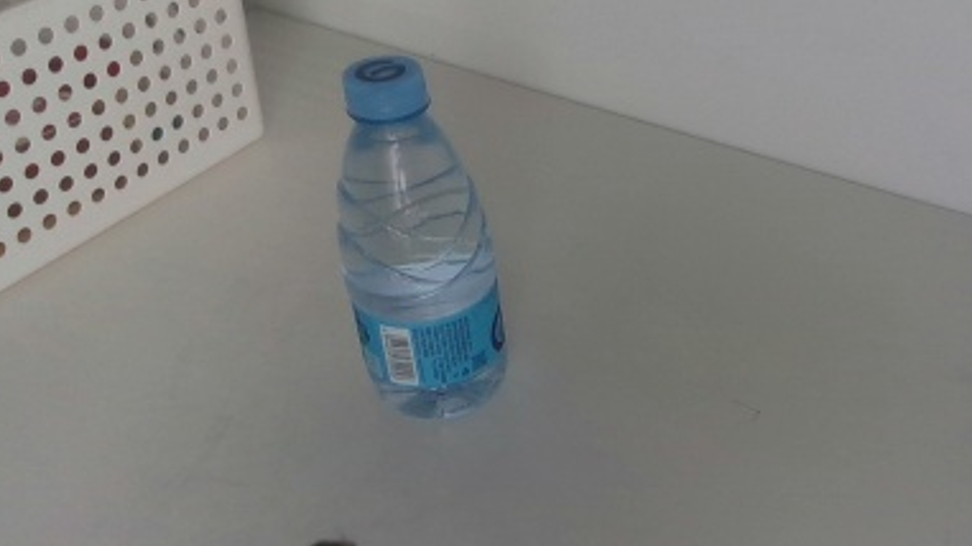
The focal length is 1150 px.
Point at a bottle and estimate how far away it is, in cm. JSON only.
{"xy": [417, 248], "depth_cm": 48.2}
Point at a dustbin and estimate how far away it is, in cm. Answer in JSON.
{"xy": [31, 82], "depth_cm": 59.0}
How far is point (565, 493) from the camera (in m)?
0.505
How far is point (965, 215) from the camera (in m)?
0.681
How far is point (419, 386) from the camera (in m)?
0.522
